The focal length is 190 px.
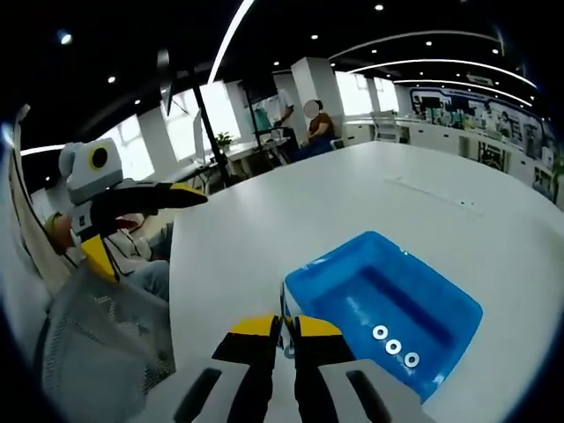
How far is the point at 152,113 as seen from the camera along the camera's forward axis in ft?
8.697

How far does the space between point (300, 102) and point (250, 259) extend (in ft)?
15.033

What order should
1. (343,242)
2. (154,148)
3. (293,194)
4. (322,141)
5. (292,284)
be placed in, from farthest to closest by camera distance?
(154,148)
(322,141)
(293,194)
(343,242)
(292,284)

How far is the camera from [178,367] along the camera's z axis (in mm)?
145

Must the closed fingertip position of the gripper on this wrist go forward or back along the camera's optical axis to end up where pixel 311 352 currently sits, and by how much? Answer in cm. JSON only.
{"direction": "back", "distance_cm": 6.3}

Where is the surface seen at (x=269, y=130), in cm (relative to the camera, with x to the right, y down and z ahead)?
(-15.5, -95.4, 168.8)

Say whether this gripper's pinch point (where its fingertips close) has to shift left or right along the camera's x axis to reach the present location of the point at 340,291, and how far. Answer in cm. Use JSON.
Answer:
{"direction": "right", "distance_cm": 6.2}

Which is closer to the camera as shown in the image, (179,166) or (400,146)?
(400,146)

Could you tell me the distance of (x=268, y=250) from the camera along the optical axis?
309 millimetres

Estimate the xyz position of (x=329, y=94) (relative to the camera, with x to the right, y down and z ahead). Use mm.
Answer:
(964, -2842, 3208)

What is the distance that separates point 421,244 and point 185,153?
13.970 ft

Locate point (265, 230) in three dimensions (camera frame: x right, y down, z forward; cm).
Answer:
(-3.7, 0.9, 36.4)

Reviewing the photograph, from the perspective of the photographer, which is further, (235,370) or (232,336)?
(232,336)

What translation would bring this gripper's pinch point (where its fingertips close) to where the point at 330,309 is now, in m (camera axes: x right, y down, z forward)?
(0.047, 0.031, 0.060)

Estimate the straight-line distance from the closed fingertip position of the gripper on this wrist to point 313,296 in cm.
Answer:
7.8

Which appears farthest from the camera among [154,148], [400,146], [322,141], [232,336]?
[154,148]

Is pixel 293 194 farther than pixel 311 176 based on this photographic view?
No

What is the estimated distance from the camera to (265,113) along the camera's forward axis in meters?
1.578

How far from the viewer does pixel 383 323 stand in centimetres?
15.2

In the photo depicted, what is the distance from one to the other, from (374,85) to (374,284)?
6.507 metres

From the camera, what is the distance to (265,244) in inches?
12.75

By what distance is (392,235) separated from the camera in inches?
10.35

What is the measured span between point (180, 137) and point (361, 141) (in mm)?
3627

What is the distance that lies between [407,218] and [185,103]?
4385 millimetres

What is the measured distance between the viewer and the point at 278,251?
0.983ft

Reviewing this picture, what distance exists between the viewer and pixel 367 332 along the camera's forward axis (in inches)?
5.91

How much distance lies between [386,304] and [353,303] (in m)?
0.038
